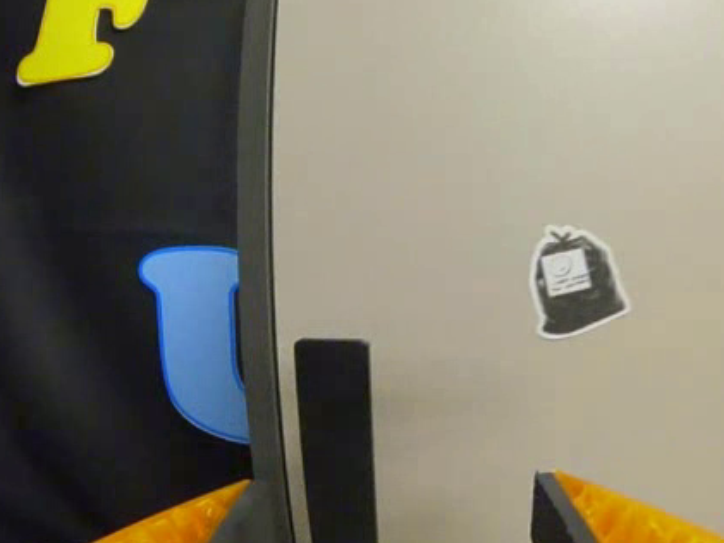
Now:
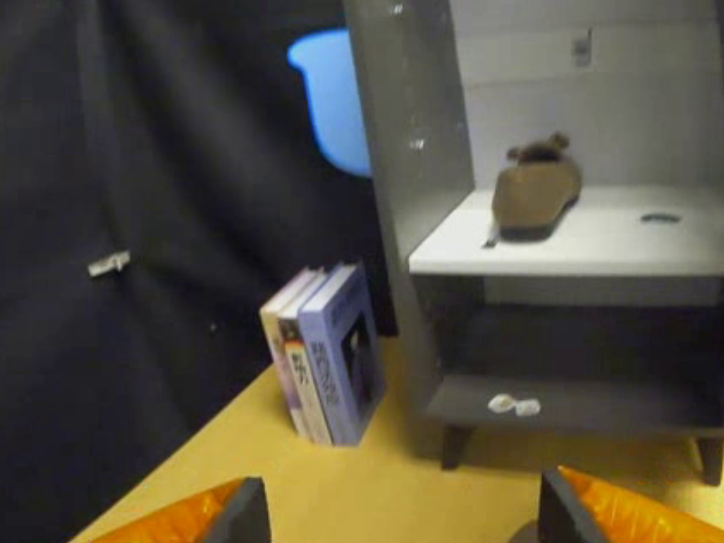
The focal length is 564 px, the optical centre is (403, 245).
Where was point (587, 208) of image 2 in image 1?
hidden
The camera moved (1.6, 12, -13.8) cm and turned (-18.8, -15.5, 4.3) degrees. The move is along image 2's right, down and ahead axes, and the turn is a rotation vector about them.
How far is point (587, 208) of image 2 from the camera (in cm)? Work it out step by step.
In image 1: hidden, so can't triangulate
Depth ≈ 63.3 cm
